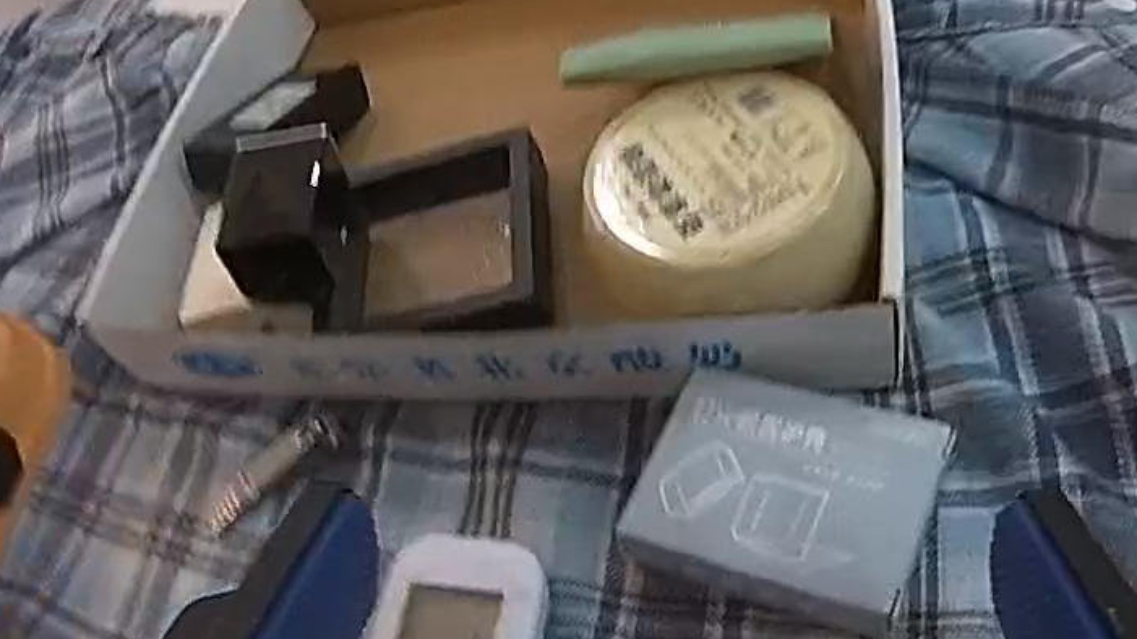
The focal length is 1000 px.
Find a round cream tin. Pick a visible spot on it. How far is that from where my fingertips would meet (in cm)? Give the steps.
Where the fingertips would meet: at (682, 510), depth ≈ 12.9 cm
Round cream tin: at (730, 198), depth ≈ 22.8 cm
Forward = object depth - fingertip depth = 22.8 - 12.9 = 9.9 cm
Right of the fingertips ≈ 1.2 cm
Down from the fingertips ≈ -4.5 cm
Distance = sqrt(forward^2 + right^2 + down^2) = sqrt(9.9^2 + 1.2^2 + (-4.5)^2) = 10.9 cm
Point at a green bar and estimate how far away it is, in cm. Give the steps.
Location: (696, 46)
Opposite edges: (559, 65), (833, 35)
Size in the image = sqrt((833 - 559)^2 + (65 - 35)^2) = 276 px
Real size ≈ 7.0 cm
Distance from the camera = focal length * real size / size in the image = 1000 * 7.0 / 276 = 25.4 cm
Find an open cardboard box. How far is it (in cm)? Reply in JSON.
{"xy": [516, 357], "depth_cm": 24.0}
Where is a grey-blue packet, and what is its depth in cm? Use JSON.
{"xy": [784, 500], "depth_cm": 20.7}
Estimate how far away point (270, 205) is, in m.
0.261
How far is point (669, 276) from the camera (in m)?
0.222
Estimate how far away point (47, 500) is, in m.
0.274
